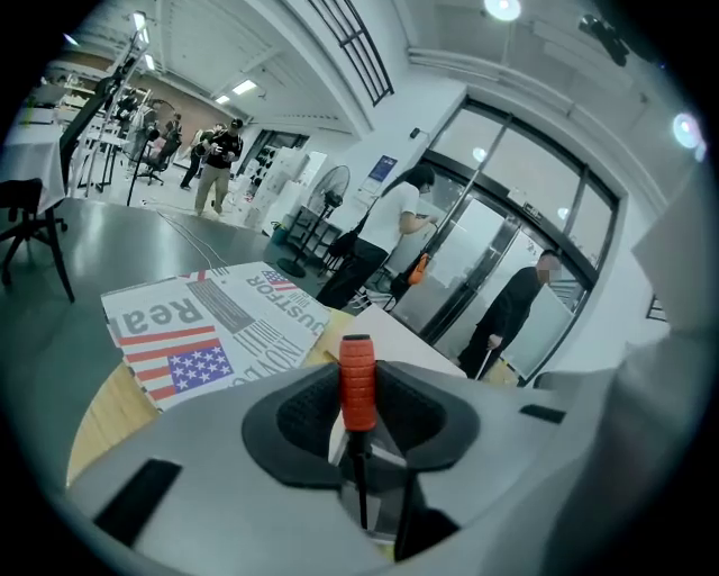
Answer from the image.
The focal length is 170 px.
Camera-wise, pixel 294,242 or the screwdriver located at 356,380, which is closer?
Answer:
the screwdriver located at 356,380
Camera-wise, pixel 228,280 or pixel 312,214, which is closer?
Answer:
pixel 228,280
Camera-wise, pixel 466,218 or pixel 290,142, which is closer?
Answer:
pixel 466,218
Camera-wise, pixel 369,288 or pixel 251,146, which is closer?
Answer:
pixel 369,288
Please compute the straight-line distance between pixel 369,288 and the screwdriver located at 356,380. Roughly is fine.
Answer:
283 centimetres
